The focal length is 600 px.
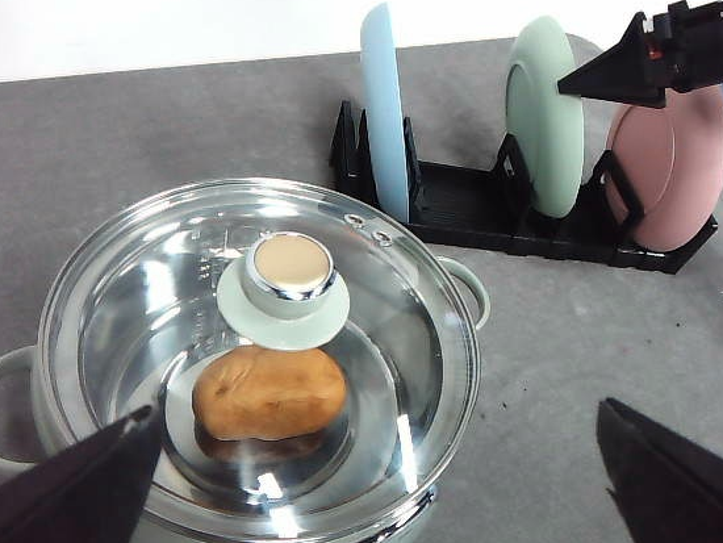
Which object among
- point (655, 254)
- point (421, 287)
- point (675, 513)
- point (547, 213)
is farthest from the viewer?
point (655, 254)

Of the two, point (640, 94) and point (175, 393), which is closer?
point (175, 393)

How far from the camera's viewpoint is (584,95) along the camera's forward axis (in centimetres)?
51.2

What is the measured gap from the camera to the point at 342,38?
83.2 centimetres

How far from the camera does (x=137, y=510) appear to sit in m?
0.111

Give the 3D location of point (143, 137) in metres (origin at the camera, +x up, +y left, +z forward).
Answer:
(0.140, 0.227, 0.638)

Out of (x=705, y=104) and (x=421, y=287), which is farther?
(x=705, y=104)

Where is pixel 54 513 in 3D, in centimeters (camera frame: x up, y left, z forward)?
(-3.5, 4.4, 8.9)

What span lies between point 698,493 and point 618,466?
0.069 feet

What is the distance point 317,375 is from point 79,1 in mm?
499

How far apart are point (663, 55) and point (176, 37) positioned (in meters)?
0.526

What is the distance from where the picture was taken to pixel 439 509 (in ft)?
1.440

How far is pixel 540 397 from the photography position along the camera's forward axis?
52.5 cm

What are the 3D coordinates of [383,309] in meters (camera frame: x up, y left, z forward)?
(-0.028, -0.016, 0.431)

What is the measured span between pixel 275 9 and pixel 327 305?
558mm

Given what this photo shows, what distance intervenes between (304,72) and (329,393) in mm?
537

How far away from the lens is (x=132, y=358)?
15.60 inches

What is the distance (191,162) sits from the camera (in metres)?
0.628

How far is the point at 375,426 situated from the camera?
1.409ft

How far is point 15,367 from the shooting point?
12.63 inches

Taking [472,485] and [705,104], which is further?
[705,104]

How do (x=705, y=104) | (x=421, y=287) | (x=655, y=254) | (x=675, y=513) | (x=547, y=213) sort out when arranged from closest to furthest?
(x=675, y=513), (x=421, y=287), (x=705, y=104), (x=547, y=213), (x=655, y=254)

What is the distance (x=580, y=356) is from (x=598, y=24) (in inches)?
31.36
